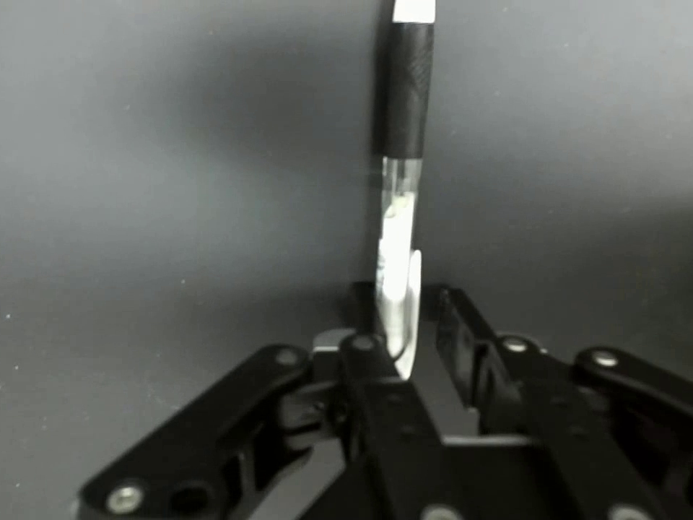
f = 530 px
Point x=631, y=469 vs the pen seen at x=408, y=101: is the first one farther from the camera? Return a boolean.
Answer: False
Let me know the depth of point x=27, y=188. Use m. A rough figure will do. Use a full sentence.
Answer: Relative to the camera, point x=27, y=188 sits at a depth of 0.15 metres.
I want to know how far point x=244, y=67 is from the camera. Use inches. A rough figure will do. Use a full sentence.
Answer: The z-distance from the camera to point x=244, y=67 is 6 inches.
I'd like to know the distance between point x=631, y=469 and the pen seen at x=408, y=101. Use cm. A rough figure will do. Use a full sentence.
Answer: The direct distance between point x=631, y=469 and the pen seen at x=408, y=101 works out to 10 centimetres.
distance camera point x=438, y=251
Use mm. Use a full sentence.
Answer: Point x=438, y=251 lies at roughly 168 millimetres from the camera.
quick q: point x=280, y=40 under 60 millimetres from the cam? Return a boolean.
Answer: False
